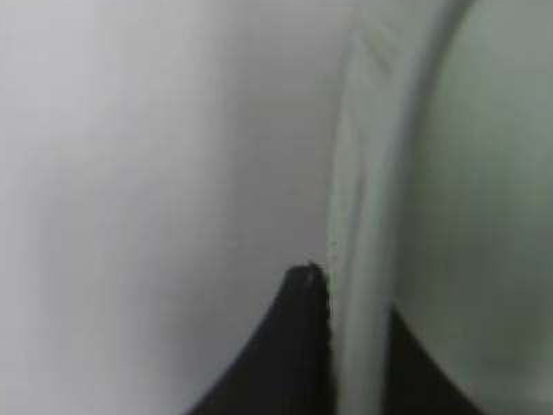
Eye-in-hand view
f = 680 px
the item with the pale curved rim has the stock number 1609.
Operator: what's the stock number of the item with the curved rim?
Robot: its stock number is 1609.
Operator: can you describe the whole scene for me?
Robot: it's a very blurry close-up with a plain pale grey area on the left and a dull grey-green area on the right. a pale, slightly curved rim or edge runs between them from top to bottom. a dark pointed shape, maybe part of the gripper, sticks up at the bottom.
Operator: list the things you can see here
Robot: pale curved rim, light grey surface, grey-green surface, dark pointed shape
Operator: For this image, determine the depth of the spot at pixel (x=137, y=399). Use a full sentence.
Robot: The photo places the spot at pixel (x=137, y=399) at a depth of 8.0 inches.
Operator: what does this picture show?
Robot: a blurry close-up of a pale curved edge between a light grey surface and a grey-green one, with a dark shape at the bottom.
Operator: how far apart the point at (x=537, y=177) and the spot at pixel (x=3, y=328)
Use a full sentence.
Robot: In the real scene, the point at (x=537, y=177) and the spot at pixel (x=3, y=328) are separated by 5.7 inches, point to point.
